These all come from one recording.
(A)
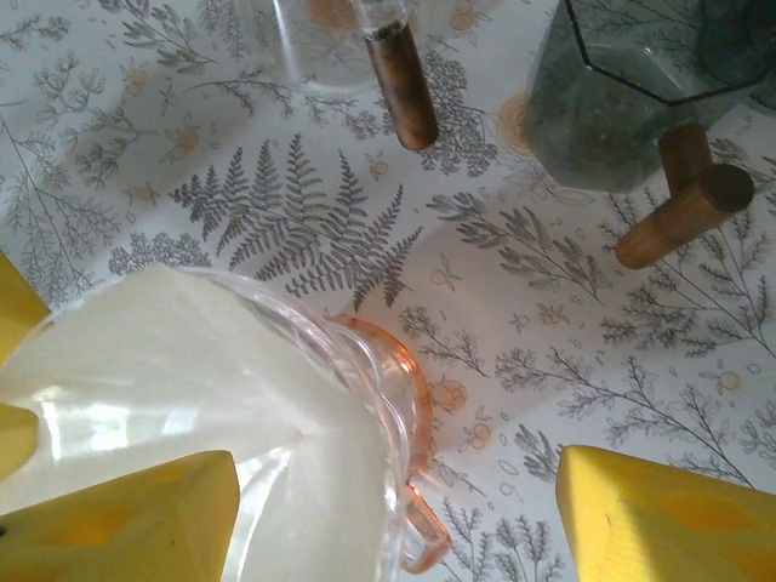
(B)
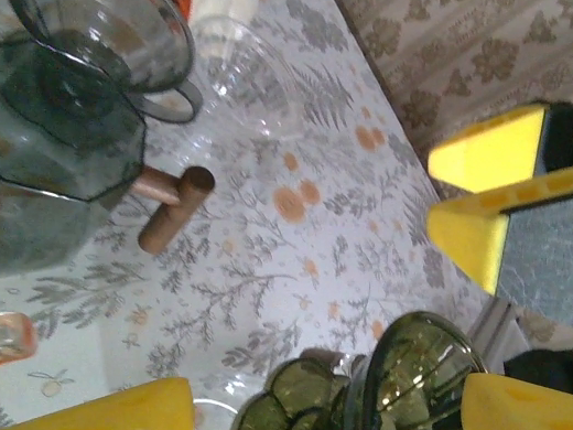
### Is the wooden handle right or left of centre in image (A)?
right

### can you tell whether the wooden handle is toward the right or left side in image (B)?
left

